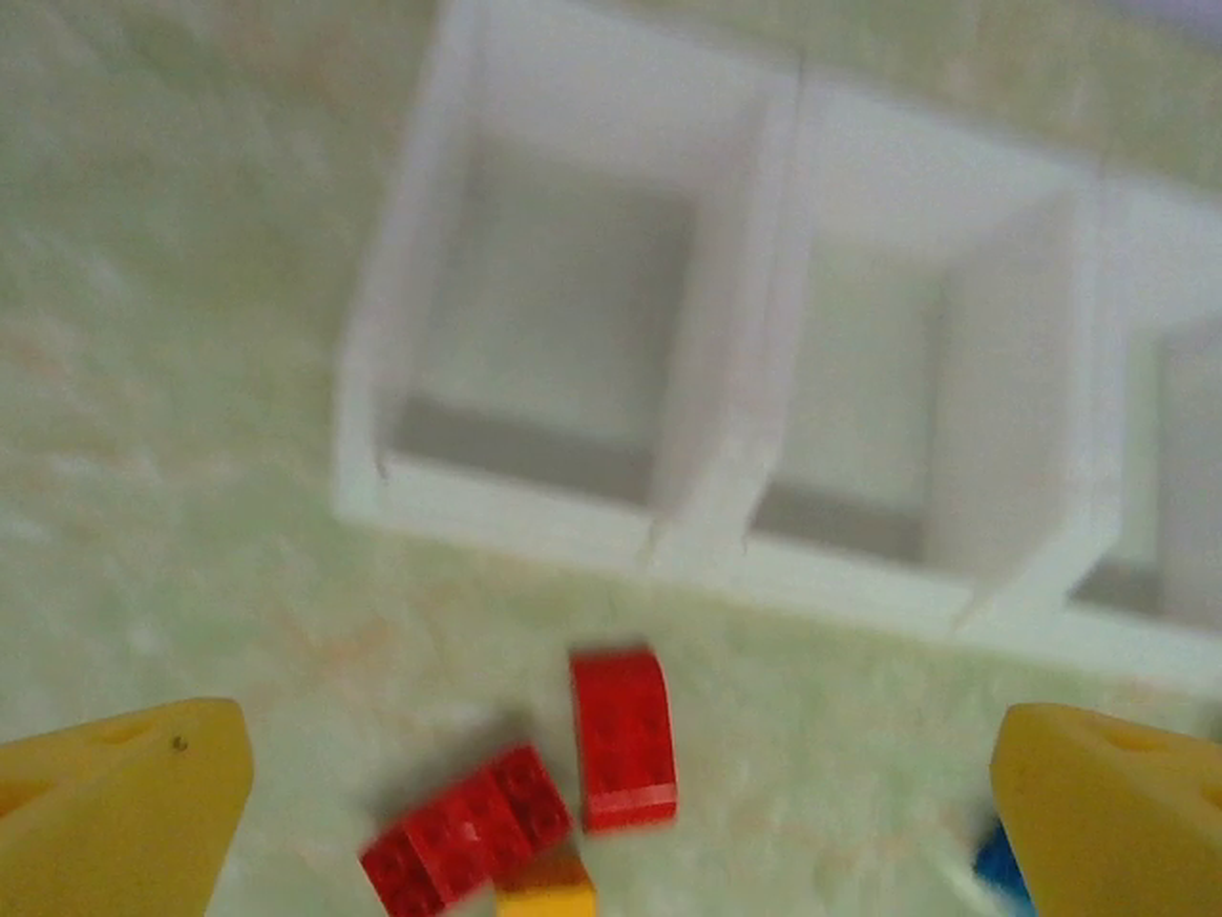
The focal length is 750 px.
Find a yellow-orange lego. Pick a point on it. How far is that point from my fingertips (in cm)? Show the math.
Where the fingertips would meet: at (619, 692), depth: about 9.5 cm
Yellow-orange lego: at (554, 887), depth: about 23.7 cm
Forward = object depth - fingertip depth = 23.7 - 9.5 = 14.2 cm
Right of the fingertips: about -1.9 cm
Down from the fingertips: about 10.7 cm
Distance = sqrt(forward^2 + right^2 + down^2) = sqrt(14.2^2 + (-1.9)^2 + 10.7^2) = 17.9 cm
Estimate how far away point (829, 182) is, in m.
0.30
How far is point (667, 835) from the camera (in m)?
0.27
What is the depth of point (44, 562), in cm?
25.1
